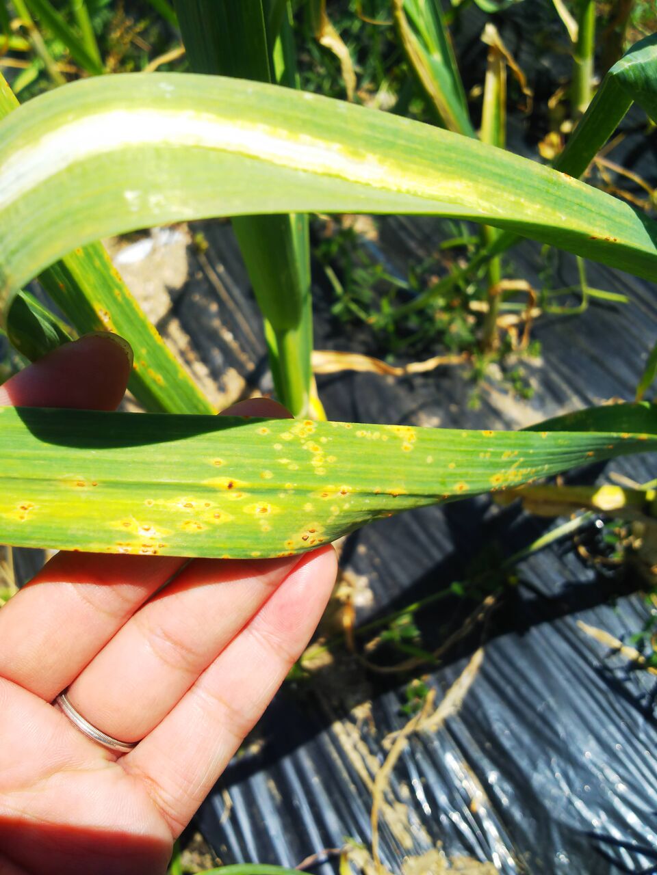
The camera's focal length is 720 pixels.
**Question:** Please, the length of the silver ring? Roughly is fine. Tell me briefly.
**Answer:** Probably 2 cm.

